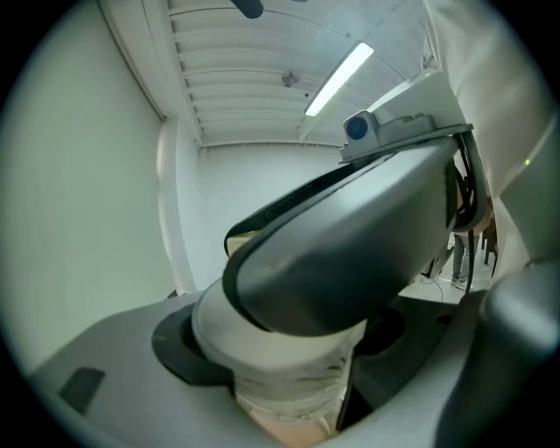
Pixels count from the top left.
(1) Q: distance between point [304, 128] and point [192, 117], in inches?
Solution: About 77.9 in.
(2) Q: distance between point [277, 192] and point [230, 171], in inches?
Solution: About 39.2 in.
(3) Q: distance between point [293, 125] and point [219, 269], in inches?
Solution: About 123.3 in.
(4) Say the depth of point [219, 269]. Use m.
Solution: 2.220 m, roughly.
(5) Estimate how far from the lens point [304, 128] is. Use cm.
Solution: Roughly 226.0 cm from the viewpoint.
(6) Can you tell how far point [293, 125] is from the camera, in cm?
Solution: Somewhere near 230.1 cm.
